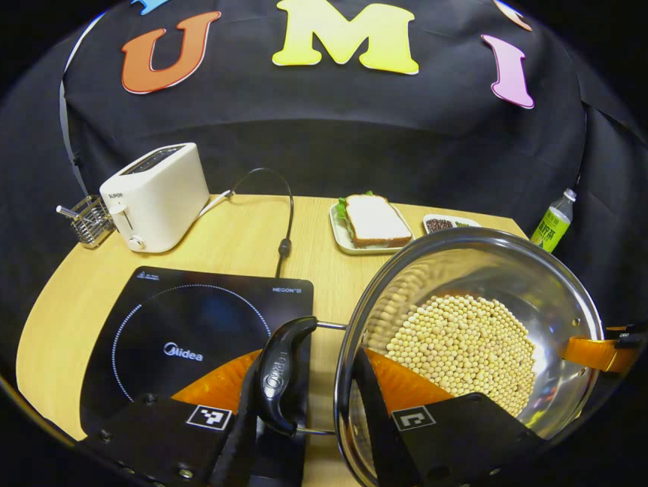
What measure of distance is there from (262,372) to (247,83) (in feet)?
2.03

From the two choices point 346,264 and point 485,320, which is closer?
point 485,320

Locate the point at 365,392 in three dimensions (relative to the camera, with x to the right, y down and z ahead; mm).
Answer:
(19, 76, 89)

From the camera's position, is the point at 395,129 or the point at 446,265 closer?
the point at 446,265

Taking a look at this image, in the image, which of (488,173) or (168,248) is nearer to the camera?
(168,248)

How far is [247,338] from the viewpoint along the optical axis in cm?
22.7

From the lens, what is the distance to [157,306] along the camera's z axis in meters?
0.24

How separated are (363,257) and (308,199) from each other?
0.23 m

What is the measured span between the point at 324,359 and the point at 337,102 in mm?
582

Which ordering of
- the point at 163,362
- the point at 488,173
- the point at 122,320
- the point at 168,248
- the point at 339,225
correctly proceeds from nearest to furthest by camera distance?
the point at 163,362, the point at 122,320, the point at 168,248, the point at 339,225, the point at 488,173

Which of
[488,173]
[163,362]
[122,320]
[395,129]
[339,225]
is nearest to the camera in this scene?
[163,362]

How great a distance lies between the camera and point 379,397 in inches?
3.14

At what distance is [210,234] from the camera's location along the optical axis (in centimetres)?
43.7

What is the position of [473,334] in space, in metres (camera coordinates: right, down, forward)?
(0.139, 0.094, 0.177)

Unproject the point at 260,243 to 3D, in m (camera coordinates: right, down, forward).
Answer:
(-0.115, -0.001, 0.427)

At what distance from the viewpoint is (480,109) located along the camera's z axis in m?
0.45

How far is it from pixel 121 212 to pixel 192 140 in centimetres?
33.8

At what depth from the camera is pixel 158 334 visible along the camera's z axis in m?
0.21

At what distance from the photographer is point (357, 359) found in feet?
0.39

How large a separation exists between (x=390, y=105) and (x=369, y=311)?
0.57 metres

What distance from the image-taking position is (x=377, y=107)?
19.18 inches

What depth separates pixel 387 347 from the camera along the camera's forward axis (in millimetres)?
176

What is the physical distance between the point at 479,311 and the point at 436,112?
0.56m
